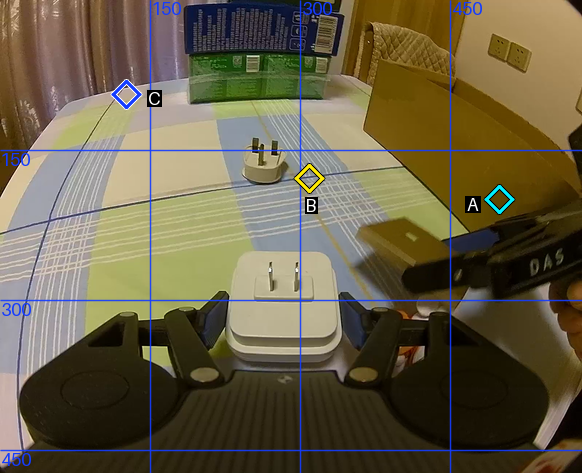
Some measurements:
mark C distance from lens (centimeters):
46.9
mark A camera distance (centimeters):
21.9
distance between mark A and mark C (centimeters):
68.3
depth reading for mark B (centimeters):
30.6
